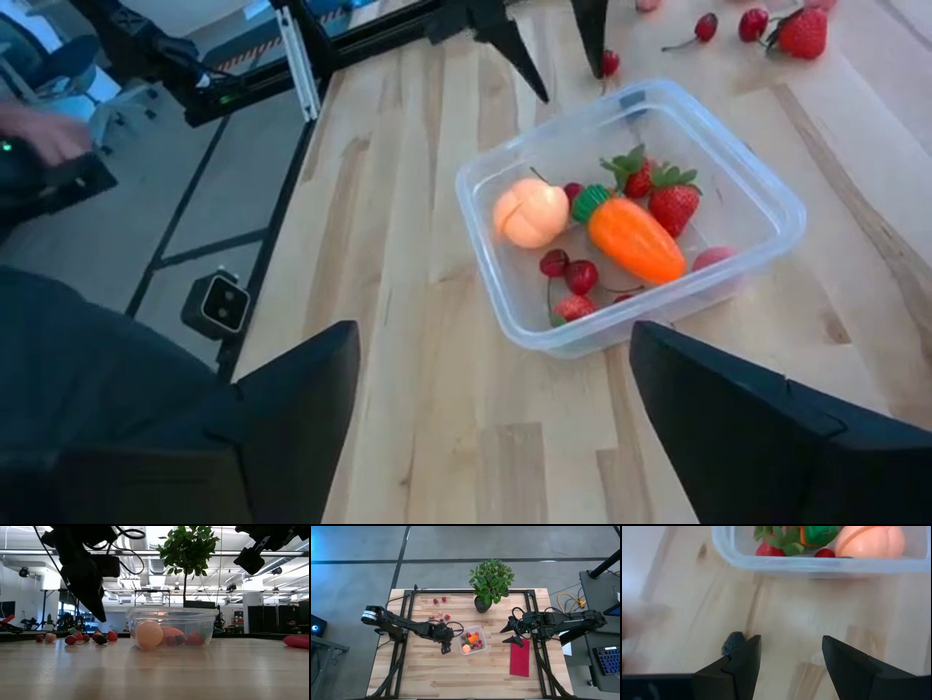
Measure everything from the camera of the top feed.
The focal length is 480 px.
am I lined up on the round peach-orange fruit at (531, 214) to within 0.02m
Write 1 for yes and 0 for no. 0
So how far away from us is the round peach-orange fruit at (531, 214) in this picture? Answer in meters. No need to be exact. around 0.34m
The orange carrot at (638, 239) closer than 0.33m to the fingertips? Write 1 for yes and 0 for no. 1
